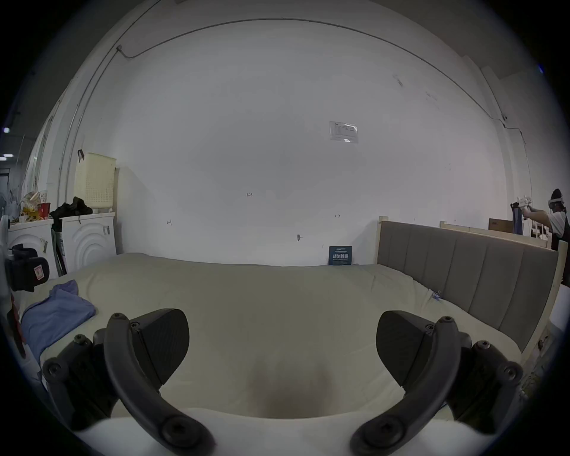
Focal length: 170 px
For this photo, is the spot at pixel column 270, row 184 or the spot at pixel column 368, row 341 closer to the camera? spot at pixel column 368, row 341
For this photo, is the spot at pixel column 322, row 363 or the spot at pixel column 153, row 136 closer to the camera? spot at pixel column 322, row 363
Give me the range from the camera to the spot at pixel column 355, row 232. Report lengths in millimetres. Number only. 1151
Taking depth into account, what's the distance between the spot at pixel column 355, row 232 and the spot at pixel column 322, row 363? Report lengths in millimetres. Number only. 983
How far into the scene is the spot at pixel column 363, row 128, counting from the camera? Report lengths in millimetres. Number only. 1073
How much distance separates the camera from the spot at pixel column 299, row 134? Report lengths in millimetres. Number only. 1067
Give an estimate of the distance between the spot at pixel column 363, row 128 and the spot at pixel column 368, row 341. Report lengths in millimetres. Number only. 1358
